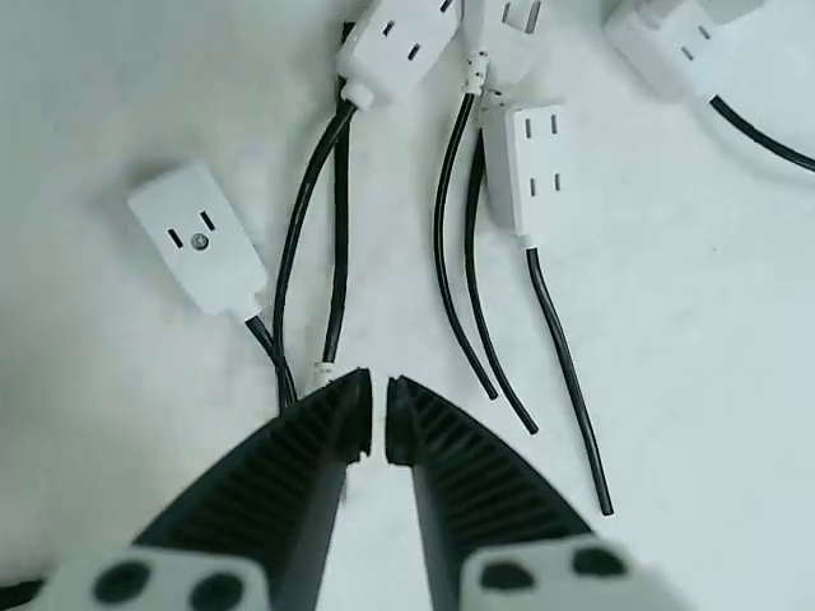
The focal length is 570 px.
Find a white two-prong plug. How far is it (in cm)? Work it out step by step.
Location: (527, 145)
Opposite edges: (524, 107), (535, 246)
Size in pixels = √((535 − 524)² + (246 − 107)²) = 139 px
Physical size ≈ 5.6 cm
Distance from the camera = focal length × physical size / size in pixels = 570 × 5.6 / 139 = 23.0 cm
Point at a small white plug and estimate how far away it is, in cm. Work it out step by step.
Location: (182, 209)
Opposite edges: (161, 176), (248, 319)
Size in pixels = √((248 − 161)² + (319 − 176)²) = 167 px
Physical size ≈ 5.6 cm
Distance from the camera = focal length × physical size / size in pixels = 570 × 5.6 / 167 = 19.1 cm
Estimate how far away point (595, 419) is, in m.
0.26
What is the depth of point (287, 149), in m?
0.21
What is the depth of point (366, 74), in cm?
20.4
